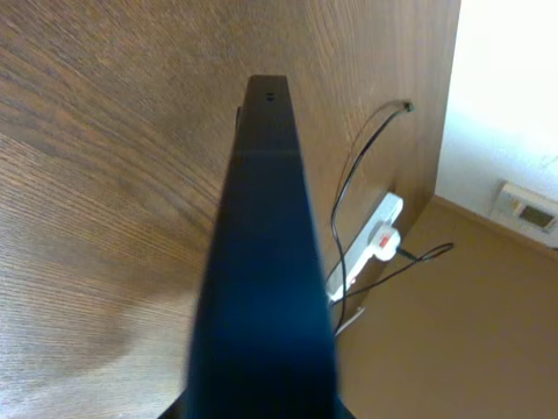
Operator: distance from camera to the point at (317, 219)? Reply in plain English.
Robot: Around 18.3 in.
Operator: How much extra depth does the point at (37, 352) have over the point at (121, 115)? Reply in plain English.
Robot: Just about 1.2 in.
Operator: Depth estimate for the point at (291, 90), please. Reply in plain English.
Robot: Its depth is about 11.5 in.
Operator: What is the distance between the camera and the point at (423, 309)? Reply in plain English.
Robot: About 37.2 in from the camera.
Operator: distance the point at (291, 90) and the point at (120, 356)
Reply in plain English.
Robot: Somewhere around 9.6 in.
